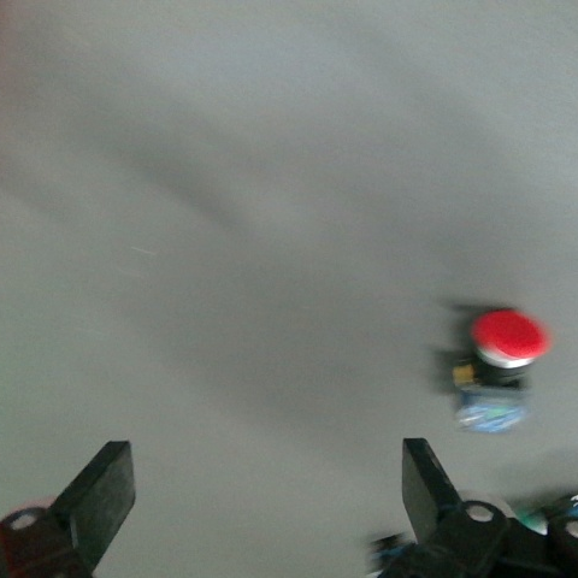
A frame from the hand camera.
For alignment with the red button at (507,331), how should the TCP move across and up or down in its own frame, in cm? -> Right by 13.1 centimetres, up by 3.1 centimetres
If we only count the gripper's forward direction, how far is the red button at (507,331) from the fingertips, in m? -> Approximately 0.108 metres
